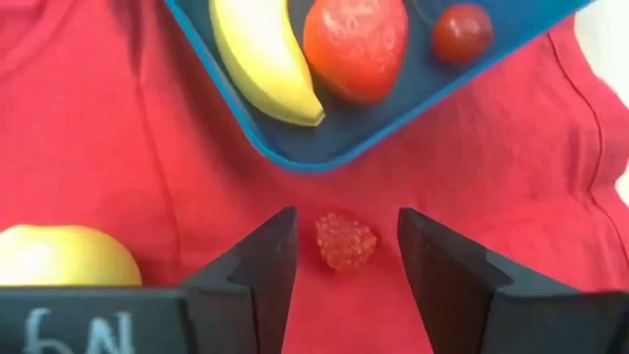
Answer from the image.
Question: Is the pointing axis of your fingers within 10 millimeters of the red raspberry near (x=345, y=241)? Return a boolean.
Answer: False

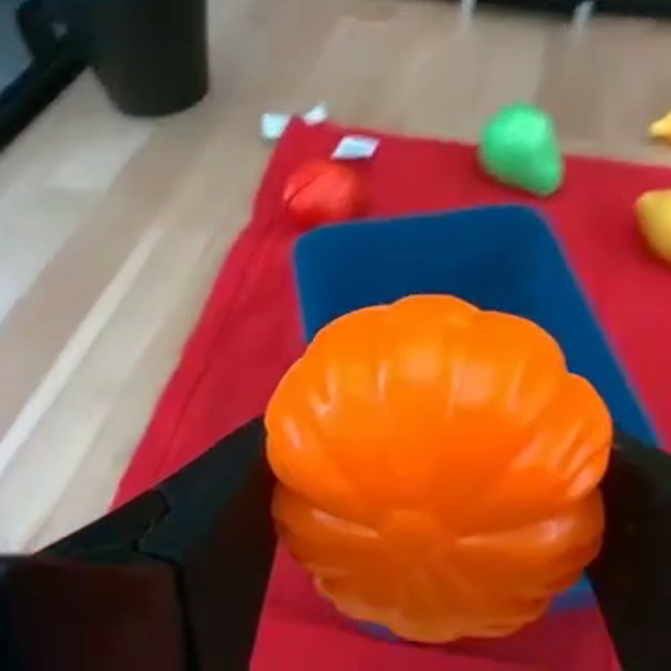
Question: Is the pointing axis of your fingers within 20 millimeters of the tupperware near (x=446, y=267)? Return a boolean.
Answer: False

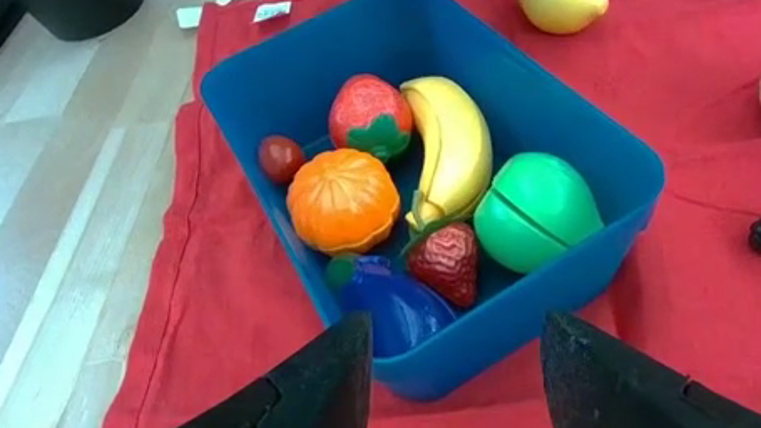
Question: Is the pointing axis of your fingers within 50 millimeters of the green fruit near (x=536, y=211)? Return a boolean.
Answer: True

